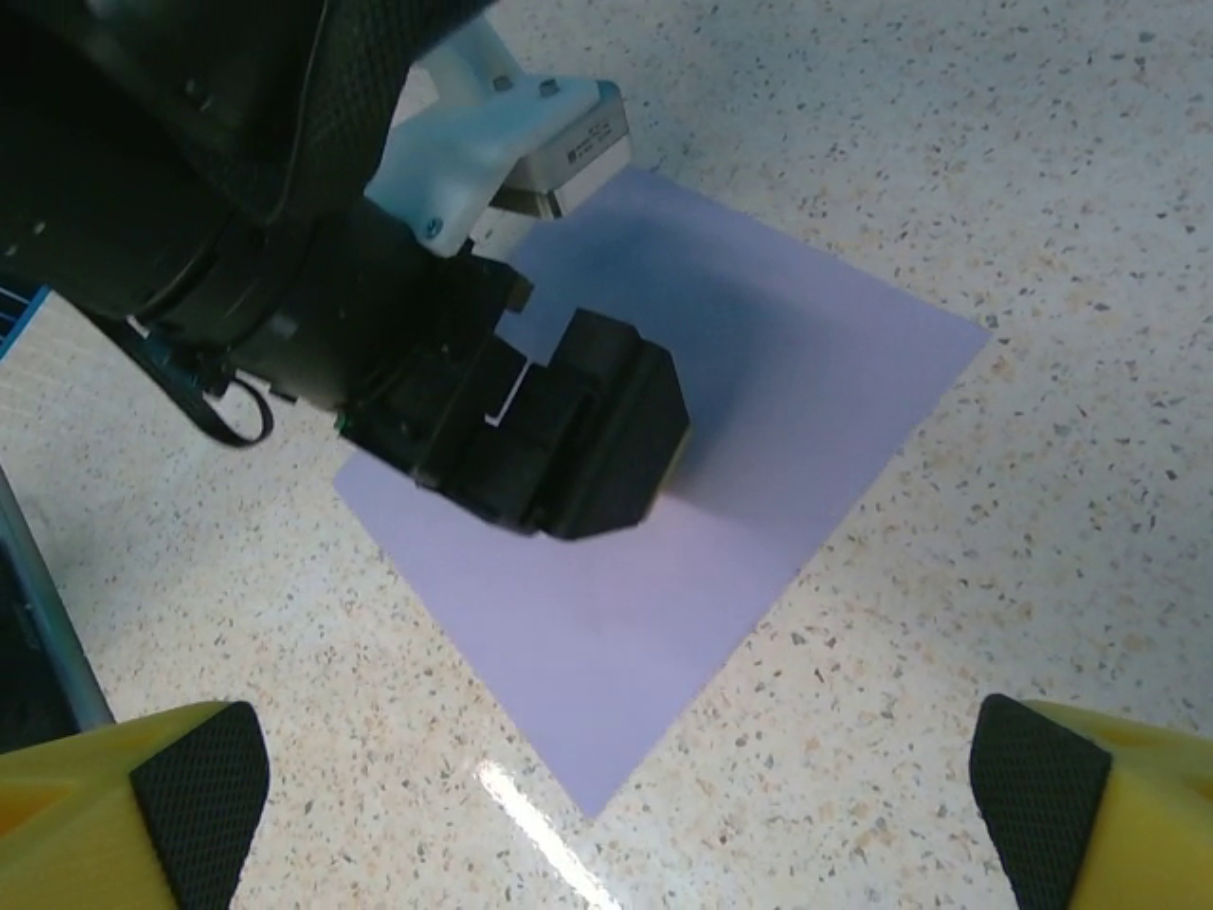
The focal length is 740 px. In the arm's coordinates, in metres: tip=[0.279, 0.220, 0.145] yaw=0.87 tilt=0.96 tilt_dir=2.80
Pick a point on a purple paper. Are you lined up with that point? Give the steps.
Purple paper: pixel (810, 361)
Going straight down, the gripper lands at: (840, 763)
Offset right in the image ≈ 0.006 m (measured in the arm's xy plane; from this camera angle, the point appears left of the landing spot)
Offset up in the image ≈ 0.127 m
Image right, in the arm's axes = (cos(yaw), sin(yaw)) = (cos(0.87), sin(0.87)) = (0.645, 0.764)
Image up, in the arm's axes = (-sin(yaw), cos(yaw)) = (-0.764, 0.645)
Move = offset right × image right + offset up × image up = 0.006 × (0.645, 0.764) + 0.127 × (-0.764, 0.645) = (-0.093, 0.086) m
Goal = tip + move = (0.279, 0.220) + (-0.093, 0.086) = (0.186, 0.306) m
Length of the move = √((-0.093)² + 0.086²) = 0.127 m
Lined up (within 0.02 m)? 0.127 ≥ 0.02, so no
